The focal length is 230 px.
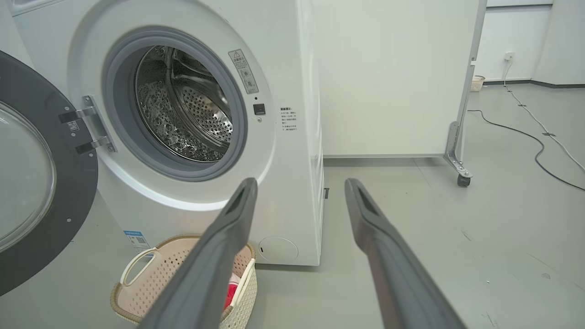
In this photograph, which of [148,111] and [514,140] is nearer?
[148,111]

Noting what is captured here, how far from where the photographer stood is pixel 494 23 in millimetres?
2008

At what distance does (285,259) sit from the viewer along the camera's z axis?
1.951 ft

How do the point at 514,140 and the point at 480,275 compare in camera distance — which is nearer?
the point at 480,275

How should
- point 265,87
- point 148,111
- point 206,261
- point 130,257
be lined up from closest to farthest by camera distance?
point 206,261, point 265,87, point 148,111, point 130,257

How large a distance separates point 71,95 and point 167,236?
386 mm

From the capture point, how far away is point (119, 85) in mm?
456

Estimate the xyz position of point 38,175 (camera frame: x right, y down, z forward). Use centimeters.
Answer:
(-46.3, -1.3, 38.9)

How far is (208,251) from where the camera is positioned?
6.9 cm

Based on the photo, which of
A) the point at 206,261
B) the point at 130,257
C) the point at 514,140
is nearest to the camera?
the point at 206,261

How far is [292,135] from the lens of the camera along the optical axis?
1.400 ft

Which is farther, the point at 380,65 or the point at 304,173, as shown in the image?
the point at 380,65

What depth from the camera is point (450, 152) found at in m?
0.952

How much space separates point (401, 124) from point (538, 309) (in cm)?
71.7

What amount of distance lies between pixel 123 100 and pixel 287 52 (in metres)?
0.376

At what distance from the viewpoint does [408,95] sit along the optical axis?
881 millimetres

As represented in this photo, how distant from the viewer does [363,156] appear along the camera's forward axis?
104.2 centimetres

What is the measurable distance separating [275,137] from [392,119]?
697 millimetres

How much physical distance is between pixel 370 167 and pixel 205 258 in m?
1.086

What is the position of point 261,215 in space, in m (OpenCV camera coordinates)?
(-0.073, 0.077, 0.529)

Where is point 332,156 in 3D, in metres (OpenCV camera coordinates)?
(0.190, -0.122, 1.068)

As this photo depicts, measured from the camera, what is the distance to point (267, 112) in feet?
1.400

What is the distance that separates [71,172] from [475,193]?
117.4 cm
